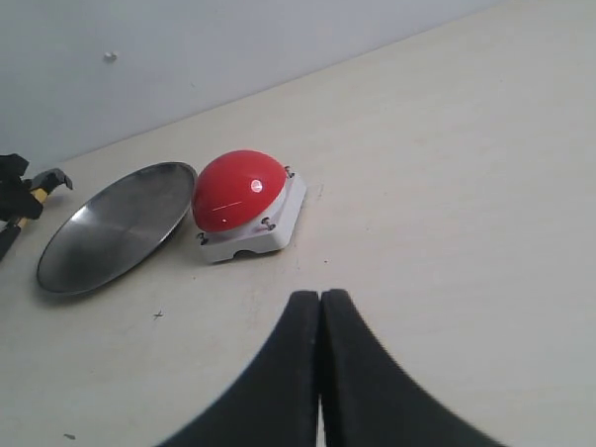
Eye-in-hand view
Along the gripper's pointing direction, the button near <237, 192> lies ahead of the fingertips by 28.1 cm.
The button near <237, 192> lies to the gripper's left.
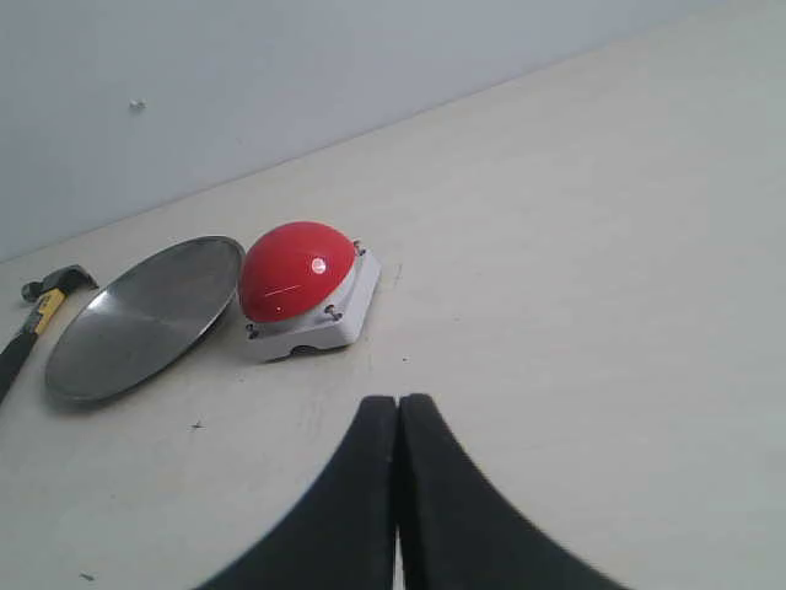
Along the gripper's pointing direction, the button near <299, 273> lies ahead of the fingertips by 28.1 cm.
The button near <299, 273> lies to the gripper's left.
